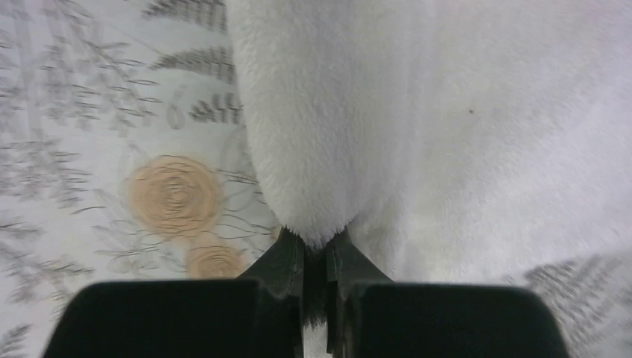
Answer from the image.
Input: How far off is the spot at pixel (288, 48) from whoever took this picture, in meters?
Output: roughly 0.122 m
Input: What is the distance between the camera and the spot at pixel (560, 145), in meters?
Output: roughly 0.162 m
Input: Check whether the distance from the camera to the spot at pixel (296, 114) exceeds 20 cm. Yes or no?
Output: no
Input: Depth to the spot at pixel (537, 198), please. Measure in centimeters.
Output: roughly 16.8 cm
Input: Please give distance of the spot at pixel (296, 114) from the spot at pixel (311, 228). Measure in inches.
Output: roughly 1.8 in
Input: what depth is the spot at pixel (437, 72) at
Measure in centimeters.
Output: roughly 14.4 cm
